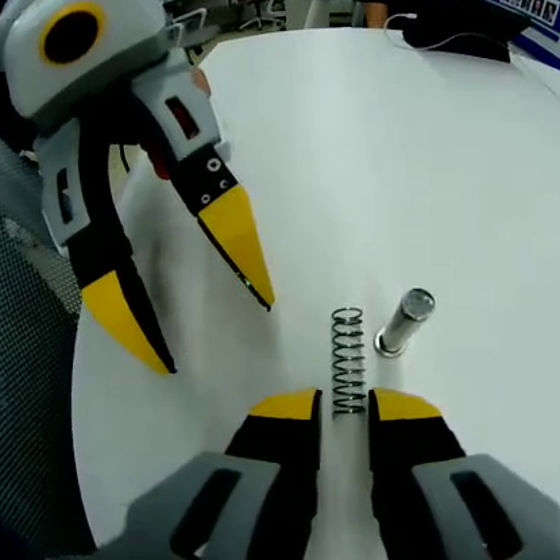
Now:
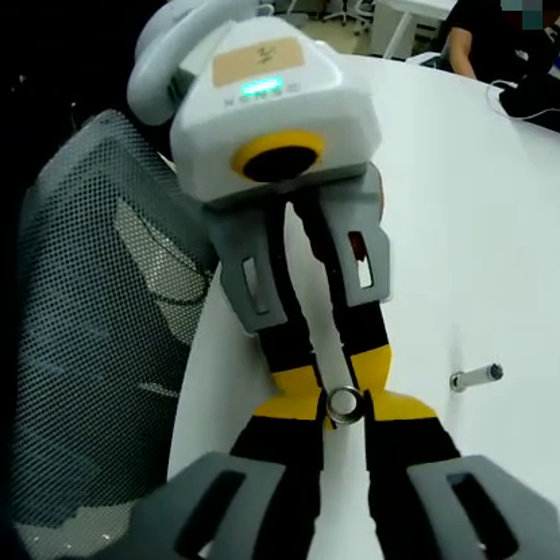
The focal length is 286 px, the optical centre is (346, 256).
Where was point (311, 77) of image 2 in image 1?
moved
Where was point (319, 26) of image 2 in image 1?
[236, 36]
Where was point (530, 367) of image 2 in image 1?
[505, 301]
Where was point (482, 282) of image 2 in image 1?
[404, 206]
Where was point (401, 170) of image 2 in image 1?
[287, 116]
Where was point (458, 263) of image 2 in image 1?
[365, 191]
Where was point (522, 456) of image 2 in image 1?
[529, 428]
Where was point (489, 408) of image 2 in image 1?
[456, 372]
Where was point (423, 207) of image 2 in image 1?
[313, 143]
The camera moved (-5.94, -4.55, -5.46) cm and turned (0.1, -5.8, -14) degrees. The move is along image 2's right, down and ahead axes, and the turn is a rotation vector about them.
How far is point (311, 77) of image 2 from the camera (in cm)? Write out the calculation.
Match in image 1: it moved, so can't triangulate
Depth by eye ≈ 6.1 cm
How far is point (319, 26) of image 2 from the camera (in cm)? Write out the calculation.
Match in image 1: (236, 36)
Lens distortion: too large to triangulate
Depth by eye ≈ 279.1 cm
